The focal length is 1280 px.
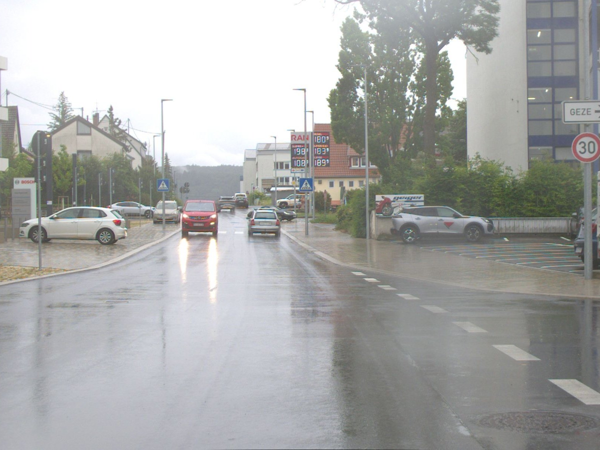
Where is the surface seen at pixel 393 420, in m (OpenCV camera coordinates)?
(0.67, 1.39, 9.23)

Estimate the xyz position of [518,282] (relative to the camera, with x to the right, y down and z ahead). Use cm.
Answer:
(437, 114, 2568)

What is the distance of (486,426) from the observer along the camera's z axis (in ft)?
29.4

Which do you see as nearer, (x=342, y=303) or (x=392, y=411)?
(x=392, y=411)

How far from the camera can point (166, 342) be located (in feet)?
261

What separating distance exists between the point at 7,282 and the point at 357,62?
4728 cm

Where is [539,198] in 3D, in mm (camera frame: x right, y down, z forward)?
(10764, -1179, 57774)

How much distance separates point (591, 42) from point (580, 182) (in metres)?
11.1

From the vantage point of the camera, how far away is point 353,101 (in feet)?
234

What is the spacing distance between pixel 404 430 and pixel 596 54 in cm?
5943

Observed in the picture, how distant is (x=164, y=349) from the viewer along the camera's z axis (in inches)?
3136

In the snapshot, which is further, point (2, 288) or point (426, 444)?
point (2, 288)

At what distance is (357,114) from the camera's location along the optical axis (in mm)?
71077

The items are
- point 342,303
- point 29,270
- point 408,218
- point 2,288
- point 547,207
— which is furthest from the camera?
point 342,303

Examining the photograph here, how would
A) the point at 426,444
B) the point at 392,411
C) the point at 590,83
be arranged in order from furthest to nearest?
the point at 590,83 → the point at 392,411 → the point at 426,444

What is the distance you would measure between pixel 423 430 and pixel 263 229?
2331 inches

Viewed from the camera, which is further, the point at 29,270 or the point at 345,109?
the point at 345,109

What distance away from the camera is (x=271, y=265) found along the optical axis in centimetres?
6776

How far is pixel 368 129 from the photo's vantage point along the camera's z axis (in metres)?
71.4

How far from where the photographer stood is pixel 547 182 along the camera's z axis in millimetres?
57498

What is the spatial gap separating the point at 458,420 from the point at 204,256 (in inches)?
2346

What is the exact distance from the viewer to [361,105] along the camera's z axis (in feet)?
234

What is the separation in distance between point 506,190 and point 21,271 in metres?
32.8
